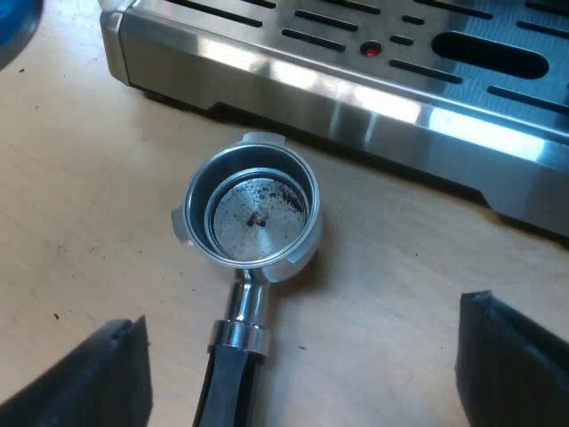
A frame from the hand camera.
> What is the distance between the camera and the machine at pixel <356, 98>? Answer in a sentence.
The depth of the machine at pixel <356, 98> is 0.267m.
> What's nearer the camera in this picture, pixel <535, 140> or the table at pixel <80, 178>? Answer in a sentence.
In this photo, of pixel <535, 140> and the table at pixel <80, 178>, the one closer to the camera is pixel <535, 140>.
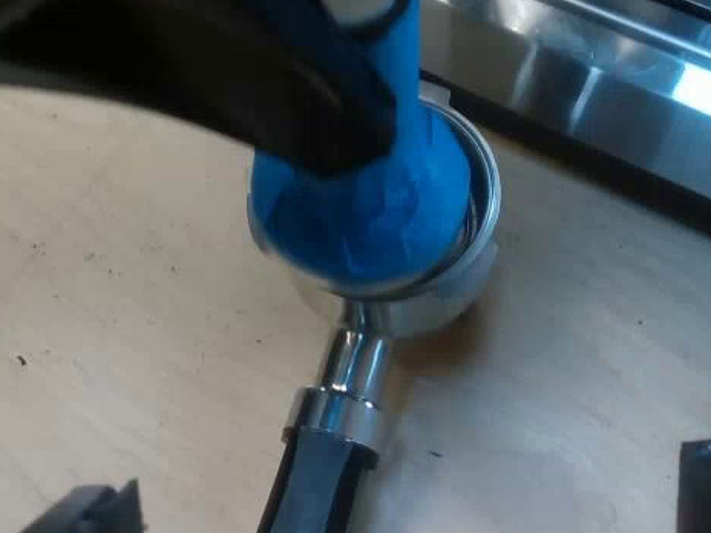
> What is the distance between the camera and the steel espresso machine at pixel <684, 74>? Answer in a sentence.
The depth of the steel espresso machine at pixel <684, 74> is 0.262m.
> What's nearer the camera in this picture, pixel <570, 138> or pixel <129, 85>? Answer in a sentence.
In this photo, of pixel <570, 138> and pixel <129, 85>, the one closer to the camera is pixel <129, 85>.
